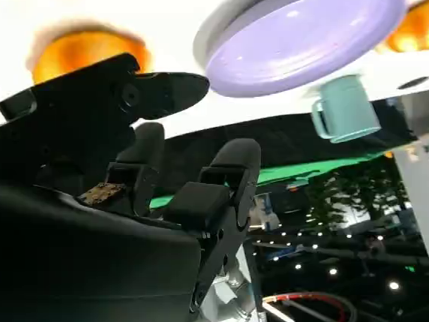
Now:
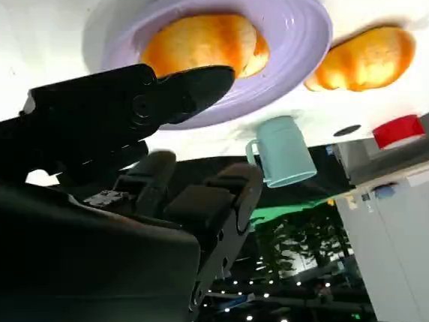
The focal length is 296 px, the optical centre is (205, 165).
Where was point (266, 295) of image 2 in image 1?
[315, 246]
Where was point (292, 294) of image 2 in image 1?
[342, 246]
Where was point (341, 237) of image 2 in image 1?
[398, 190]
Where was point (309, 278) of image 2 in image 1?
[360, 231]
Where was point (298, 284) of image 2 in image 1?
[349, 236]
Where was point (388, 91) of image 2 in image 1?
out of view
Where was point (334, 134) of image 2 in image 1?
[399, 87]
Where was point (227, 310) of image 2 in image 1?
[276, 259]
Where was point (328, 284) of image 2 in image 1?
[380, 237]
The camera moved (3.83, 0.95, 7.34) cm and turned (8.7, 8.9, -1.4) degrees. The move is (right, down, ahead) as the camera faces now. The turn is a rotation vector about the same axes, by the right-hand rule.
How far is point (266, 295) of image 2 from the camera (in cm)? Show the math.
Match in image 1: (315, 246)
Lens distortion: small
Corrected for the turn = (315, 246) rotated by (-8.7, -8.9, 1.4) degrees = (267, 294)
Disparity in x = 267 − 266 = 1 px, too small to triangulate
Depth ≈ 427.5 cm
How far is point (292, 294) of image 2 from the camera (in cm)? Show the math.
Match in image 1: (342, 246)
Lens distortion: small
Corrected for the turn = (342, 246) rotated by (-8.7, -8.9, 1.4) degrees = (293, 293)
Disparity in x = 293 − 292 = 1 px, too small to triangulate
Depth ≈ 414.5 cm
